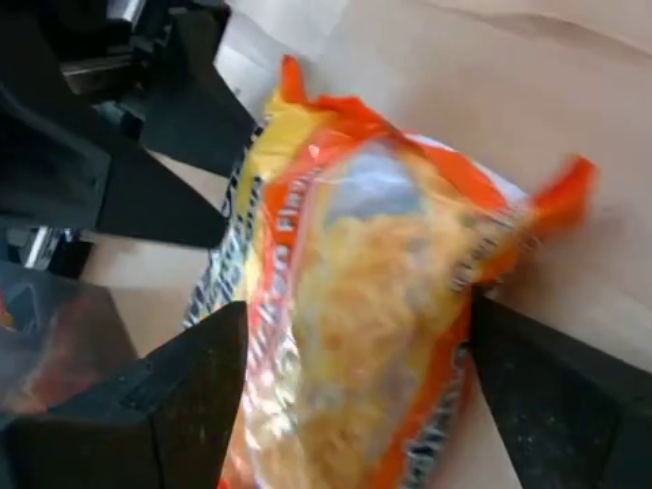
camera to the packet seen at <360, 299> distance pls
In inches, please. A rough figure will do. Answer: 4in, roughly.
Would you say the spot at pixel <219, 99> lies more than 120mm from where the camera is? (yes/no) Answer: yes
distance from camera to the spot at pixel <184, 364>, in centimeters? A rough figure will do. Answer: Approximately 7cm.
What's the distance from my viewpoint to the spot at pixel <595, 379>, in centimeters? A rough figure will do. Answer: I'd say 7cm.
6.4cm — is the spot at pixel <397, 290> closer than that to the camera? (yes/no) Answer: no
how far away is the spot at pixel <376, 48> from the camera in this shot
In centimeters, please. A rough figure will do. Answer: It's about 16cm away.
